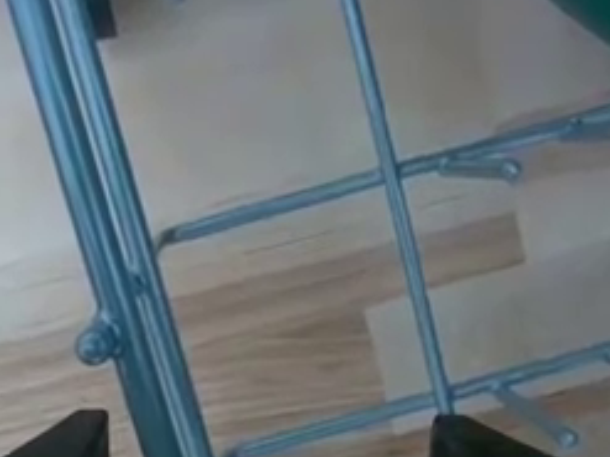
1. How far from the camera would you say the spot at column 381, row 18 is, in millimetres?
Around 244mm.
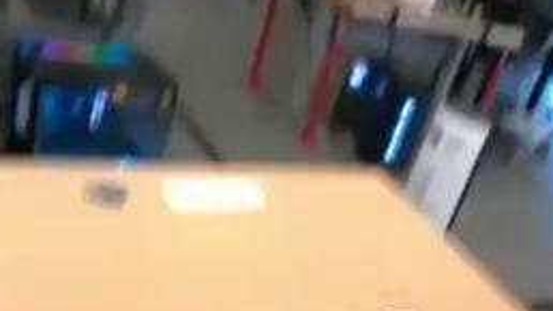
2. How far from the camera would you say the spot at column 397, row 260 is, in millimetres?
Around 1302mm.
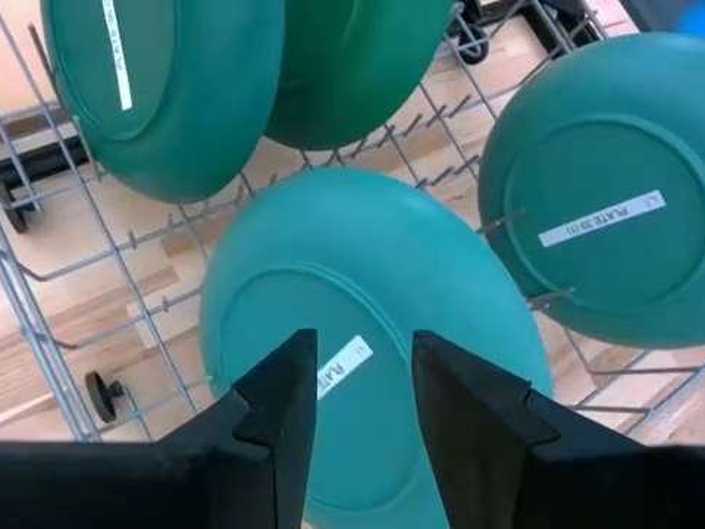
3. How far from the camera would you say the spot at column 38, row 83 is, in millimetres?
Around 430mm.
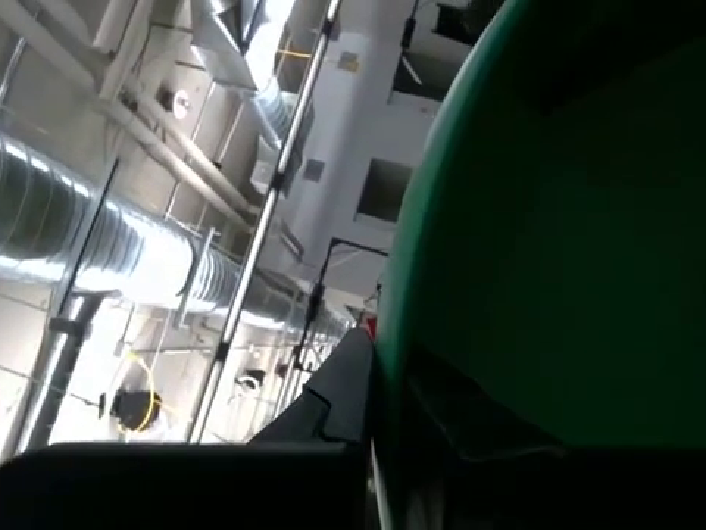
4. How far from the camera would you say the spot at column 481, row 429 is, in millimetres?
Around 63mm.
